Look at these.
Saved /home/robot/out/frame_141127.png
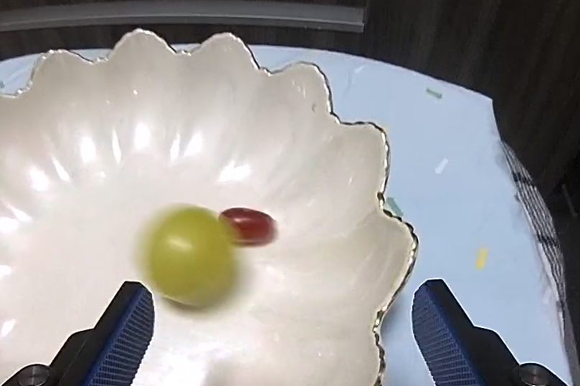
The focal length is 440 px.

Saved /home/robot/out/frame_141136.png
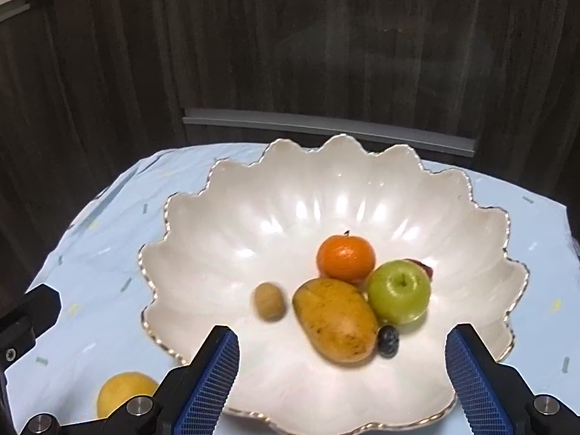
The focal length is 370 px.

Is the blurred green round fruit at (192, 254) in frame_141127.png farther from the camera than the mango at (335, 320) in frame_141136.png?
no

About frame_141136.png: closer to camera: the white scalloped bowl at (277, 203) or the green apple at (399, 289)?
the green apple

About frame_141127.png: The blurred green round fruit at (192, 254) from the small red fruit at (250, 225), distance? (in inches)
2.0 inches

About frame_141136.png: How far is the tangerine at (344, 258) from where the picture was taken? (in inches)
11.1 inches

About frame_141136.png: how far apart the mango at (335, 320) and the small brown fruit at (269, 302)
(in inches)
2.3 inches

